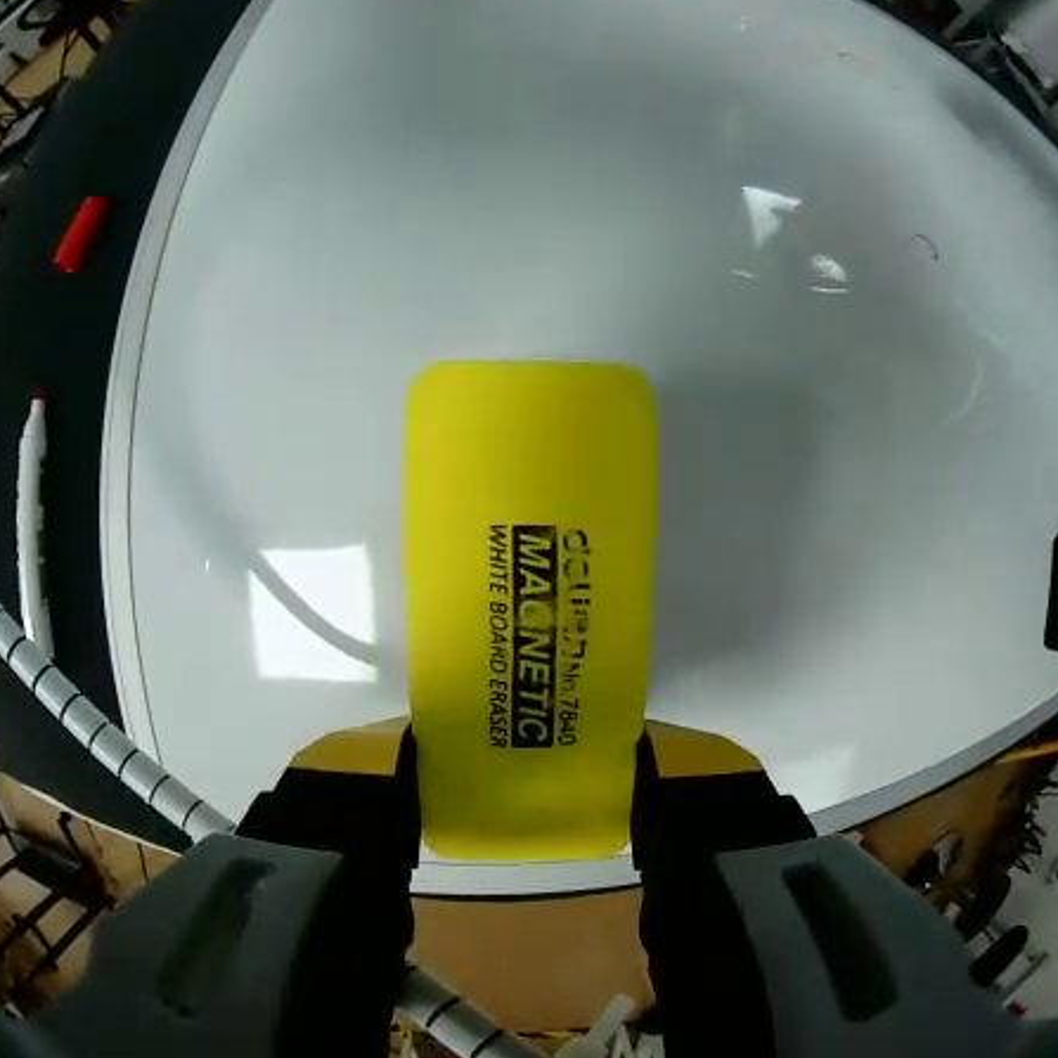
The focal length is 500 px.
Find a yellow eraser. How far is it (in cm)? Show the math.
Location: (531, 453)
Edges: (408, 610), (649, 610)
Size in the image = 649 - 408 = 241 px
Actual size: about 4.3 cm
Depth = focal length * actual size / size in the image = 500 * 4.3 / 241 = 8.9 cm
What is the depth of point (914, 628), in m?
0.162
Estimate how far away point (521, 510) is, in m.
0.086
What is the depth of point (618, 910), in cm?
15.8
